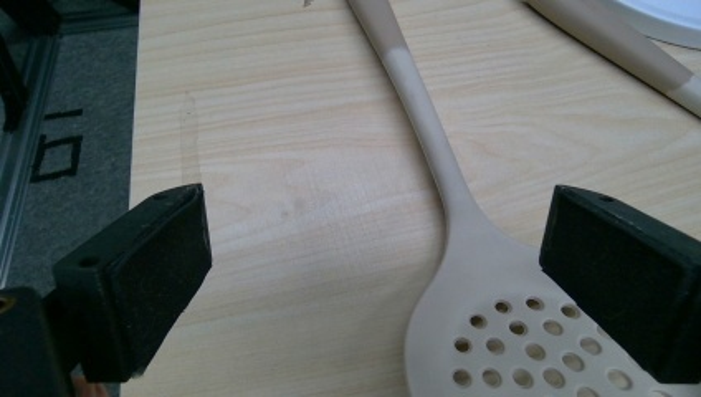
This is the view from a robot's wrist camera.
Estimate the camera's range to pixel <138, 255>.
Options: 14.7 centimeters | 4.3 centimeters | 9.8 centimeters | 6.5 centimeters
6.5 centimeters
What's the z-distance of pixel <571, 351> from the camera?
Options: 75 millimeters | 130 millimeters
130 millimeters
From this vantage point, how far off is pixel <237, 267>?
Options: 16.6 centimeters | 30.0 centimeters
16.6 centimeters
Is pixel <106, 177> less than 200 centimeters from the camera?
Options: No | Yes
Yes
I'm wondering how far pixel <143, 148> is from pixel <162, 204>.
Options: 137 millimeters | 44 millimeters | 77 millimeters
137 millimeters
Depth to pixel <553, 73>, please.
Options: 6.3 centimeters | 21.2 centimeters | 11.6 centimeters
21.2 centimeters
